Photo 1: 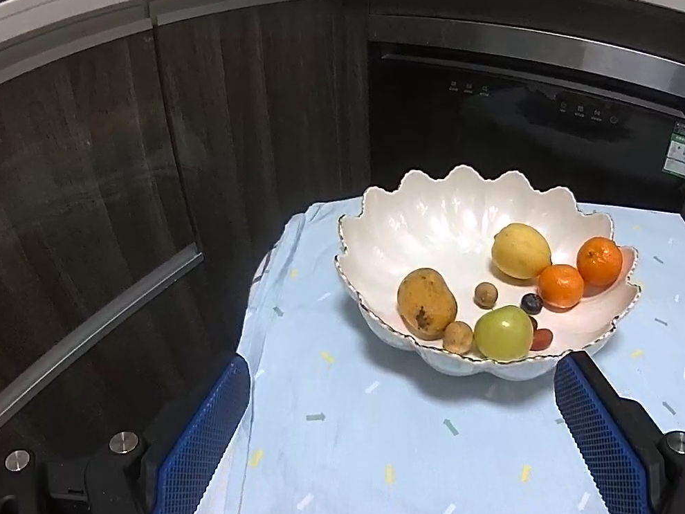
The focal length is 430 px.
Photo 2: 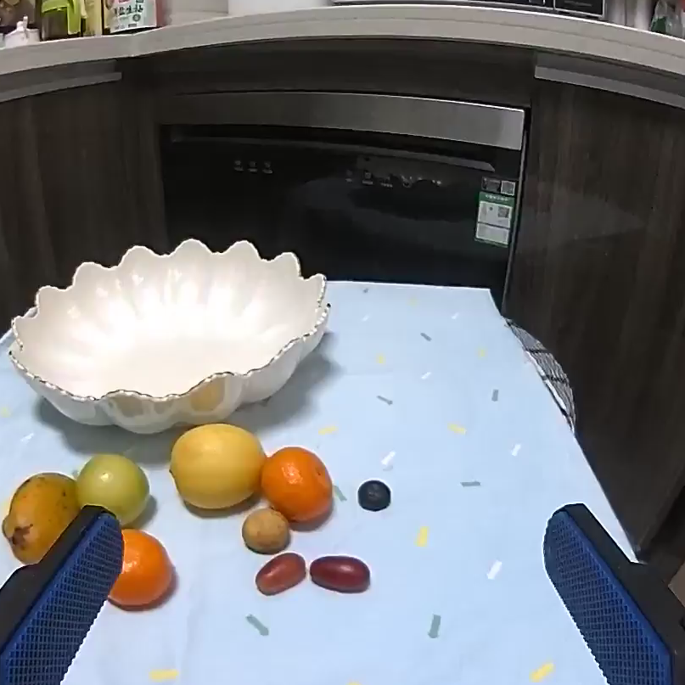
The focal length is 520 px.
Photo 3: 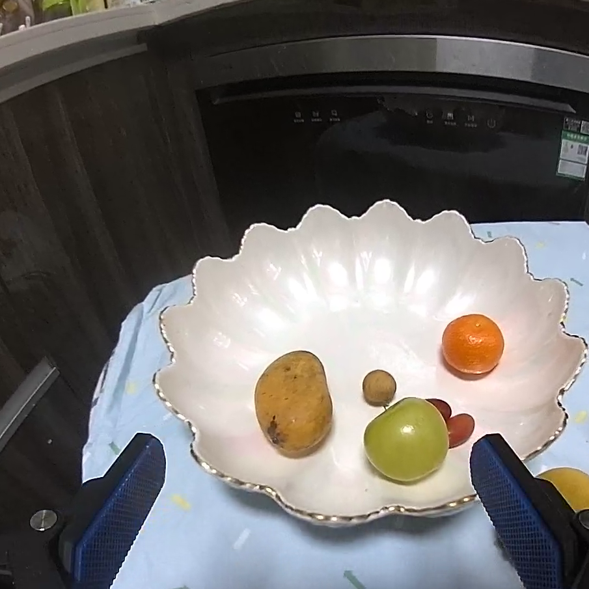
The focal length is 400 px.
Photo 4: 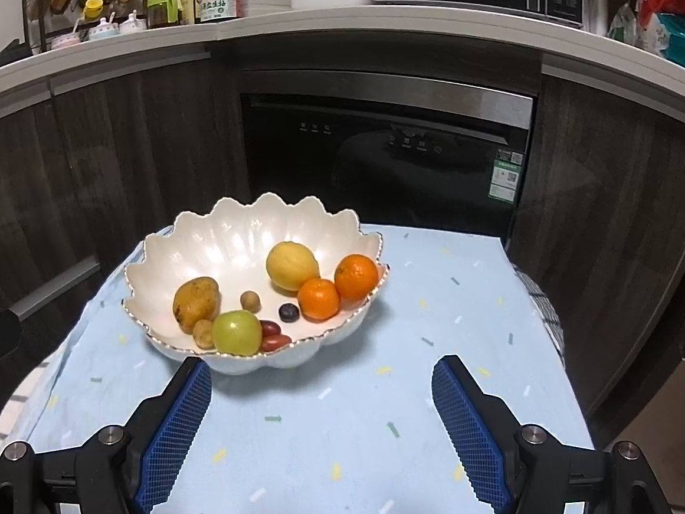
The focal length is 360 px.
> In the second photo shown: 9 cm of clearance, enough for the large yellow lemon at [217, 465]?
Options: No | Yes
Yes
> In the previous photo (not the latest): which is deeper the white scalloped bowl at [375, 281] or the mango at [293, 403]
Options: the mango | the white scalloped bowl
the white scalloped bowl
